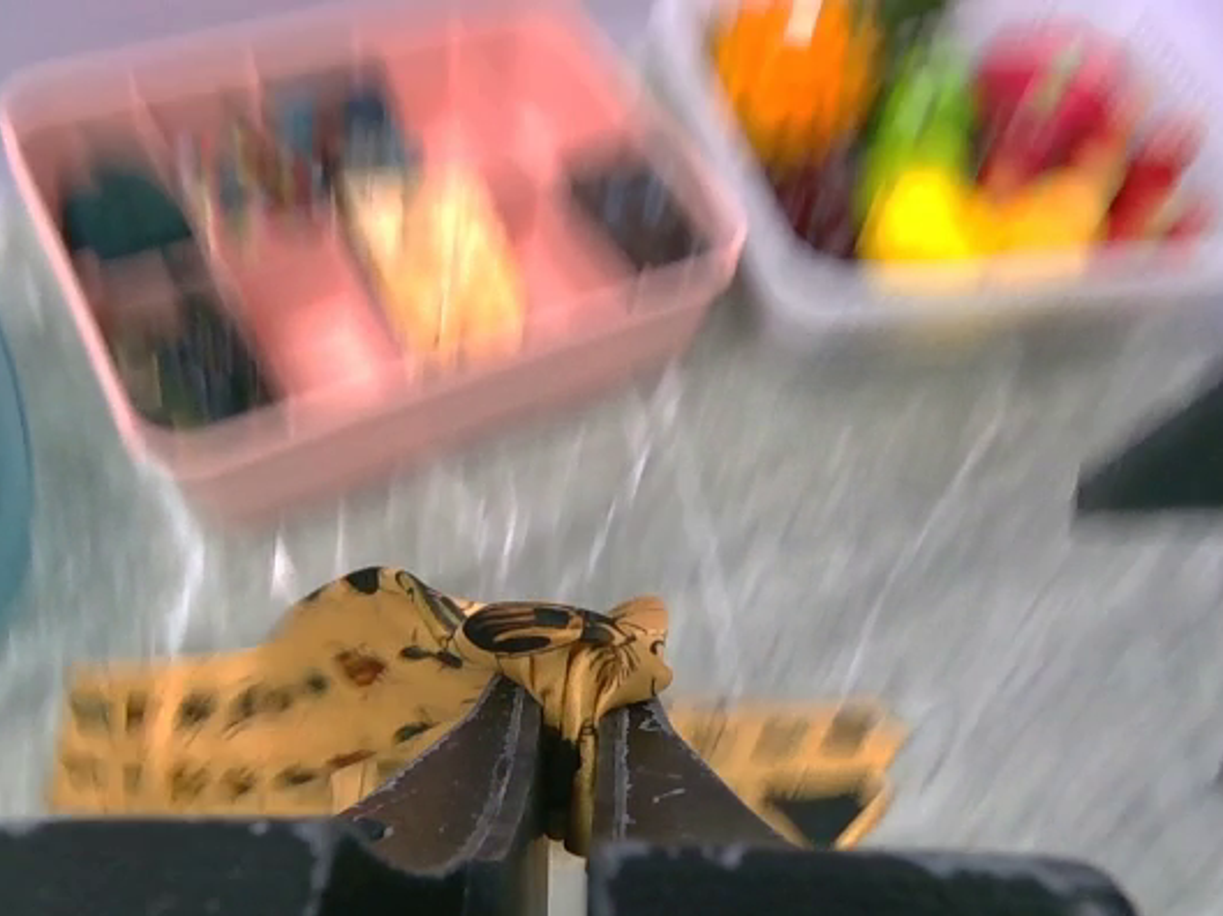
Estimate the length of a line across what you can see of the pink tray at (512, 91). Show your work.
True size: about 30.7 cm
Edges: (76, 321), (649, 104)
Size in pixels = sqrt((649 - 76)^2 + (321 - 104)^2) = 613 px
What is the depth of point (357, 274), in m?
0.448
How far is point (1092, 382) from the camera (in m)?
0.562
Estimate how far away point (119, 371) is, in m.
0.372
